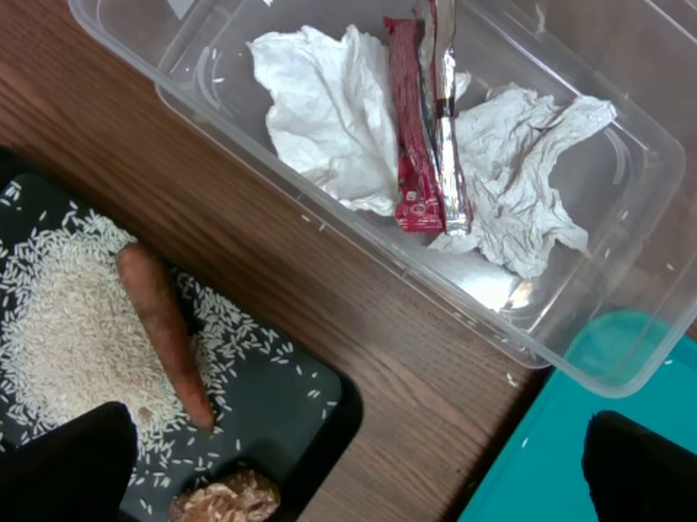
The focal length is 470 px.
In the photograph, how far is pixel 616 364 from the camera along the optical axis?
23.7 centimetres

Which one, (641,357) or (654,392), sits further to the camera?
(654,392)

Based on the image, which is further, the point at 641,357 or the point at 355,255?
the point at 355,255

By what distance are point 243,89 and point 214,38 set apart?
0.115ft

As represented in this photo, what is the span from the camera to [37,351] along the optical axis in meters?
0.296

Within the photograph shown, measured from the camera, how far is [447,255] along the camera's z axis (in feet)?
1.010

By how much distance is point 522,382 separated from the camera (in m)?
0.321

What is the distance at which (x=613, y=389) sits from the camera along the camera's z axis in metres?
0.216

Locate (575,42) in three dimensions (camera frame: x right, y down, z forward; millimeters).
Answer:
(147, -142, 300)

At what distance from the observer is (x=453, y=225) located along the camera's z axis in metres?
0.261

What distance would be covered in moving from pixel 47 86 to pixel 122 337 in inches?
6.42

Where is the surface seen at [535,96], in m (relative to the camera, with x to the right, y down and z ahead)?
(0.120, -0.106, 0.300)

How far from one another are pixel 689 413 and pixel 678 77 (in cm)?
23.3

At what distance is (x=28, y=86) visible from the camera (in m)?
0.296

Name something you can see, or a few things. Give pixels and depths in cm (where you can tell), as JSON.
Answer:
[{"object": "napkin", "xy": [330, 118], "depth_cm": 29.3}, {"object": "clear tub", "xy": [651, 173]}, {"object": "black tray", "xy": [288, 392], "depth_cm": 30.7}]

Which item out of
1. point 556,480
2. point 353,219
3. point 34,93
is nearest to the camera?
point 353,219

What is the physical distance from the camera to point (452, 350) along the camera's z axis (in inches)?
12.48

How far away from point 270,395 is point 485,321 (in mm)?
151
